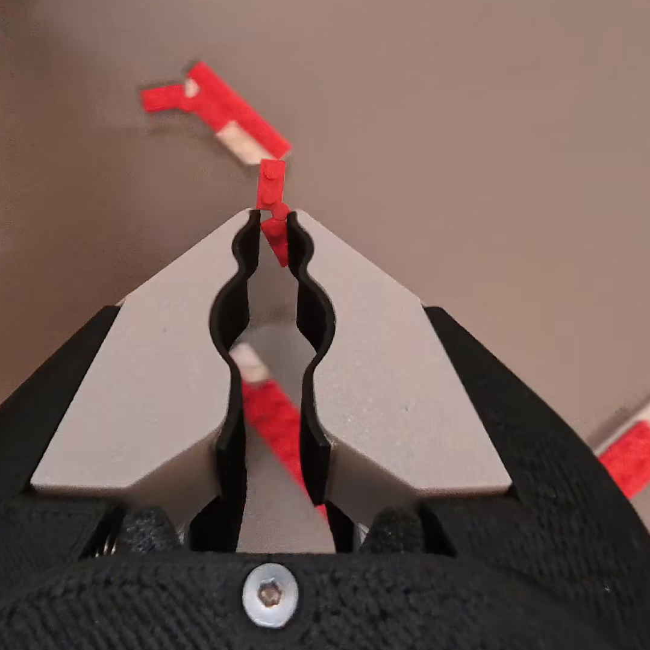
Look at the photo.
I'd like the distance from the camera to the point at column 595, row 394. 200 millimeters.
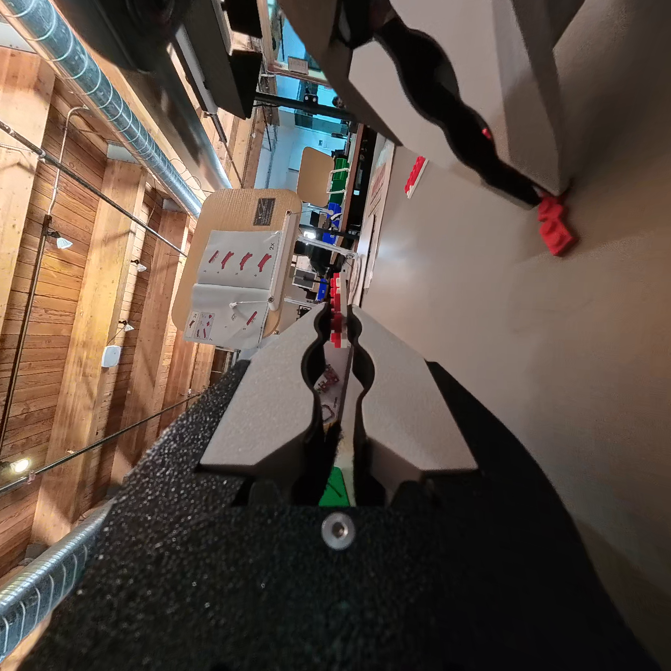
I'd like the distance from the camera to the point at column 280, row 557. 46 millimeters.
